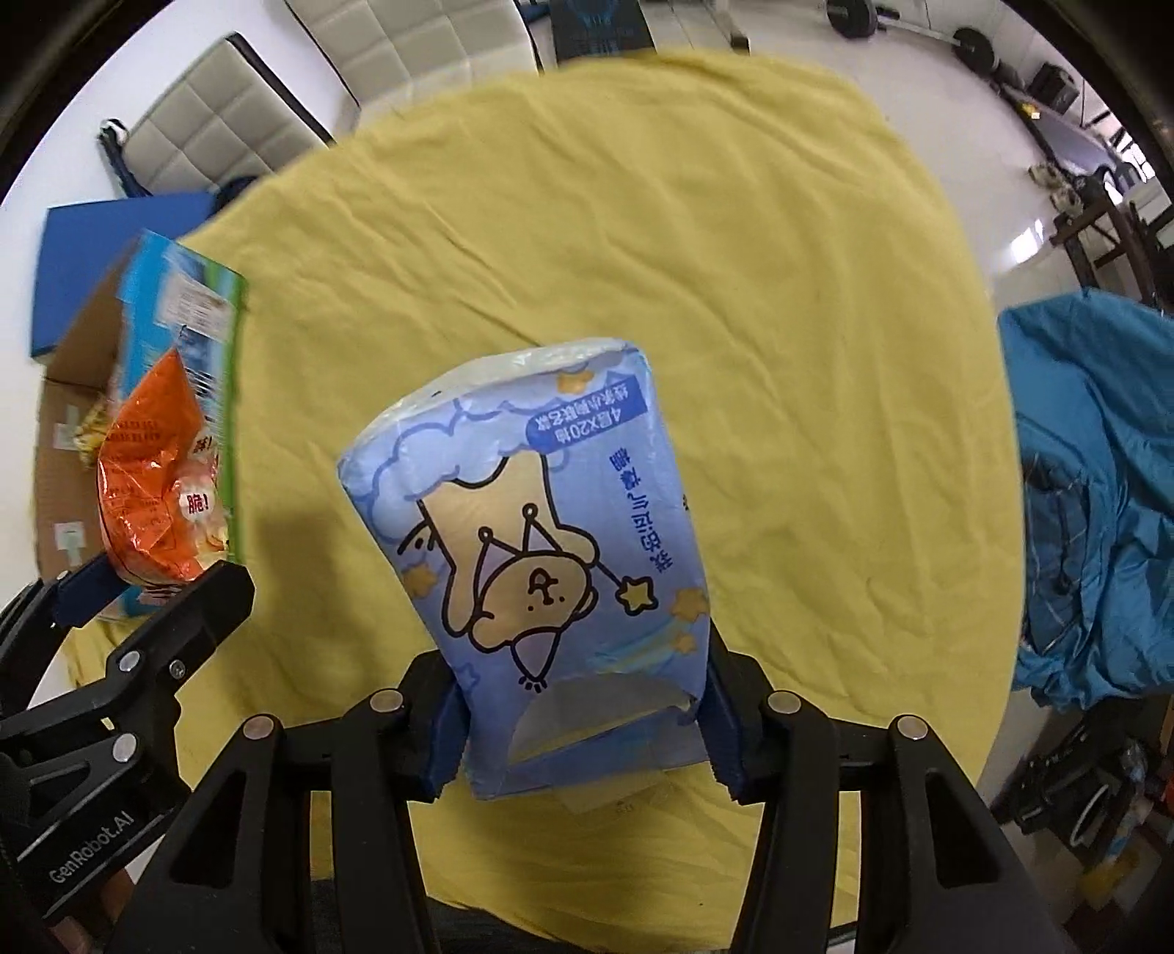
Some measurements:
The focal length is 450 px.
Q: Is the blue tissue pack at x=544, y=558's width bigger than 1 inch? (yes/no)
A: yes
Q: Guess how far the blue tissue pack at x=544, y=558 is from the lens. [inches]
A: 3.1
